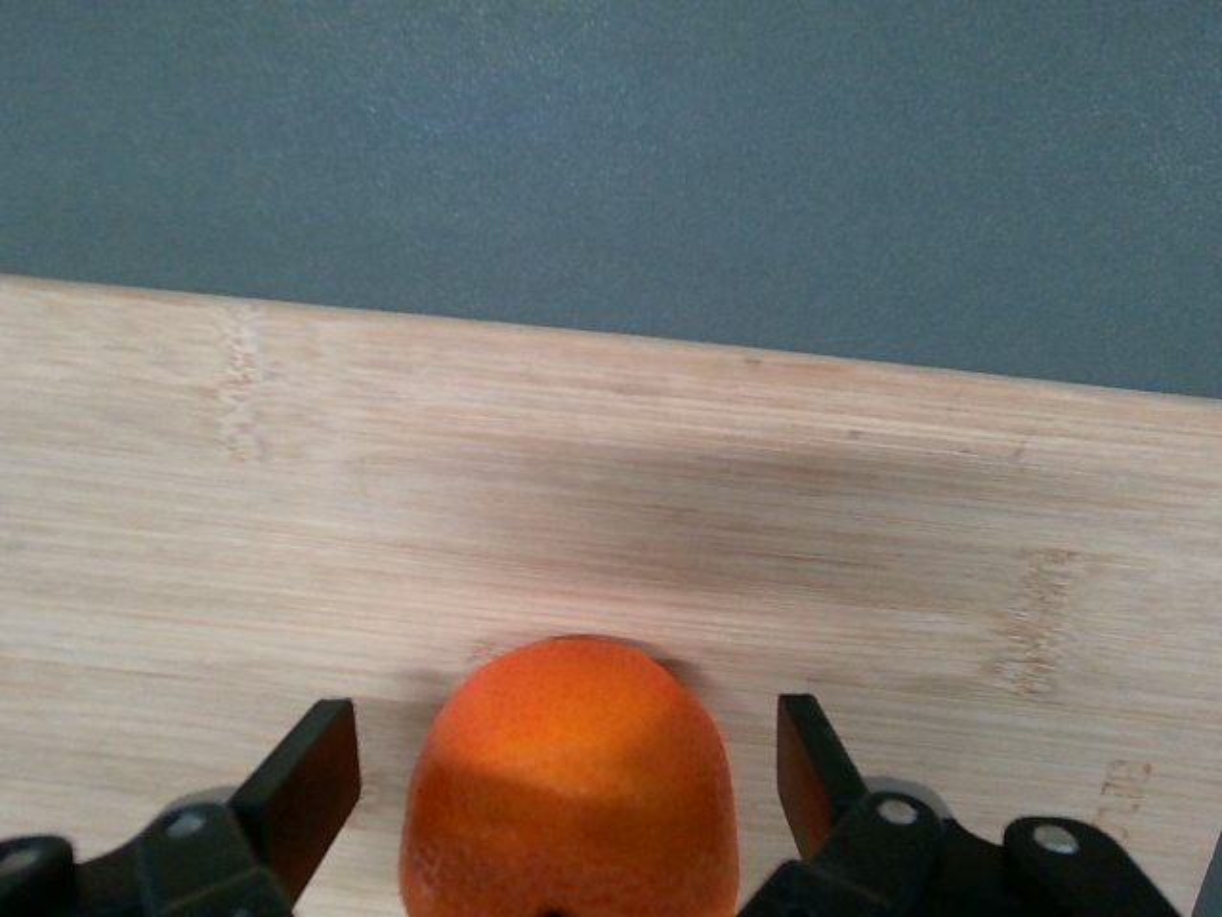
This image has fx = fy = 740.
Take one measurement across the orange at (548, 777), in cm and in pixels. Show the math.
Actual size ≈ 6.2 cm
Edge pixels: (413, 777), (728, 777)
Size in the image = 728 - 413 = 315 px
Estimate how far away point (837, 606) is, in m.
0.168
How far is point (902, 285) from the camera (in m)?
0.163
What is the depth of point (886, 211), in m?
0.160
